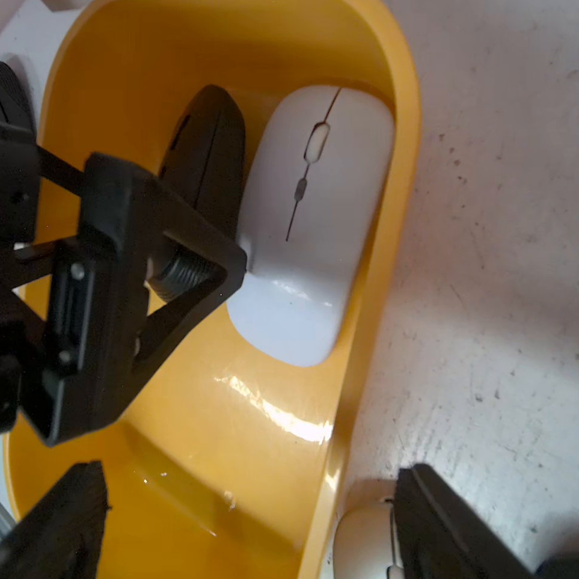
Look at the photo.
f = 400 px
Projected onto the approach axis, the distance from the fingertips to the white mouse at x=315, y=179 comes to 95 millimetres.
With the gripper as reference, the white mouse at x=315, y=179 sits to the right.
Aligning the fingers with the white mouse at x=315, y=179, as seen in the wrist camera, takes a vertical move of 42 millimetres up.
